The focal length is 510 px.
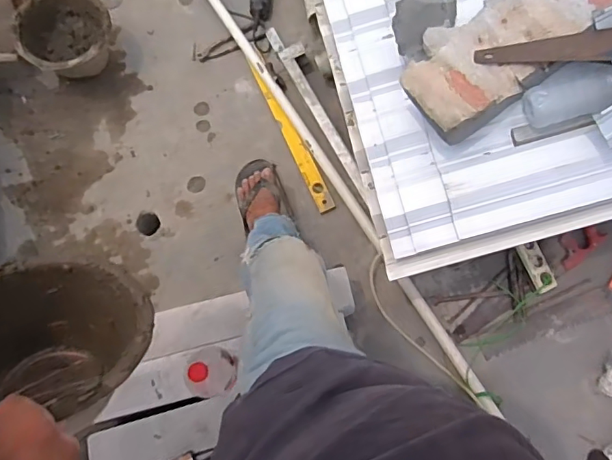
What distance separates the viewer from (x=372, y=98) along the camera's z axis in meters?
1.14

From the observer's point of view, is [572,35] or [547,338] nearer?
[572,35]

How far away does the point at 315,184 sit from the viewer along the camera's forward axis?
145.0cm

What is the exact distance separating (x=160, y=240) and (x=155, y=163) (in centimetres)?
22.1

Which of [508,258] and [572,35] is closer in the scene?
[572,35]

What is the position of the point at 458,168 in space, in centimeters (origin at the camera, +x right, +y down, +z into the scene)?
(31.9, -12.8, 104.0)

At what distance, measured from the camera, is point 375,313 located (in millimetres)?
1369

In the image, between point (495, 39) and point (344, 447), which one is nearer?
point (344, 447)

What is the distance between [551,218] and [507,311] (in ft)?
1.28

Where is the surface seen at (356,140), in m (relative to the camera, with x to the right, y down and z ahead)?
(0.118, -0.209, 1.183)

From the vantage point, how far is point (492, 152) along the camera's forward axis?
1.03 metres

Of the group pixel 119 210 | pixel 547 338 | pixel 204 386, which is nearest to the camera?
pixel 204 386

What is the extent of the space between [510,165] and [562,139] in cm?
11.3

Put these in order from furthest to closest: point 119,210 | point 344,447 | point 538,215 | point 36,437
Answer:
point 119,210, point 538,215, point 36,437, point 344,447

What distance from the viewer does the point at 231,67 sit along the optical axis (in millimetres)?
1547

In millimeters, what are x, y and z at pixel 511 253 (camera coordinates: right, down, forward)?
(556, 63, 1342)

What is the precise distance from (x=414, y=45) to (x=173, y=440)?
3.191 feet

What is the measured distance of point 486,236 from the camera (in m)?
1.04

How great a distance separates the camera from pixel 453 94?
38.90 inches

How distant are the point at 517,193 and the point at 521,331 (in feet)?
1.54

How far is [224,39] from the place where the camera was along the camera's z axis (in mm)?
1569

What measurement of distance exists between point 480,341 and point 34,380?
995mm

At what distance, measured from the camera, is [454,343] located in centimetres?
129.6
